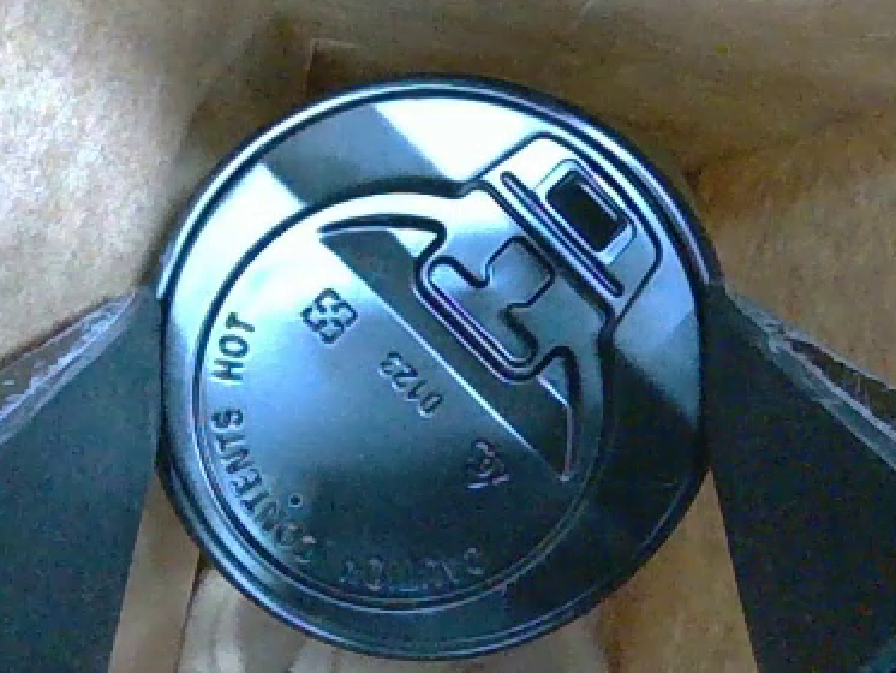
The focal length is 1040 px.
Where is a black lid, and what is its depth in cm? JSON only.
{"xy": [443, 265], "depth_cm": 14.8}
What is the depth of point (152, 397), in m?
0.137
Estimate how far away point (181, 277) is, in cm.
14.9
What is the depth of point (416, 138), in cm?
14.9
